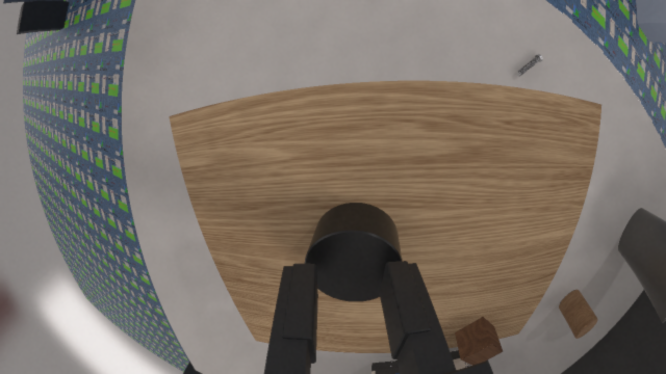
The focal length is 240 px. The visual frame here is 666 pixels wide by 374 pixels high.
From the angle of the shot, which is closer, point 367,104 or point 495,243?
point 367,104

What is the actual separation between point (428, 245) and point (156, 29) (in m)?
0.23

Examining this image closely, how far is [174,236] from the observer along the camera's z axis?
169 millimetres

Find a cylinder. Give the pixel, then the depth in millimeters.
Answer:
(353, 250), 110 millimeters

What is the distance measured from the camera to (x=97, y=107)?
0.90m

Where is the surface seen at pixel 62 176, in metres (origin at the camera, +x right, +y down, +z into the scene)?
(-2.647, -0.107, 1.250)

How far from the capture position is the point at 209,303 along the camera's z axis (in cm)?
20.1

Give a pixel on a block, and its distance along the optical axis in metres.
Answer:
(478, 342), 0.144 metres

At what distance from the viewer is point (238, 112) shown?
0.394 feet

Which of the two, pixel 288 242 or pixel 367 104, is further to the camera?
pixel 288 242

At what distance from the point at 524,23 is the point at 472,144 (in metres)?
0.08

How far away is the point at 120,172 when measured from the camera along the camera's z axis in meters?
1.06

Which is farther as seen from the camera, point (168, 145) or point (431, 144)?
point (168, 145)

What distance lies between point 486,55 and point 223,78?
14.0cm

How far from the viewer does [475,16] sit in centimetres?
8.3

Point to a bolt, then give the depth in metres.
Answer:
[530,64], 0.083 metres

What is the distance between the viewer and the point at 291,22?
98 mm

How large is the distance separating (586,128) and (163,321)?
2.94 meters

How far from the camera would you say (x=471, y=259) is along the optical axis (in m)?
0.14

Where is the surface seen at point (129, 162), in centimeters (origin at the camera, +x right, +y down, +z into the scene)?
(-16.9, -2.0, 14.7)
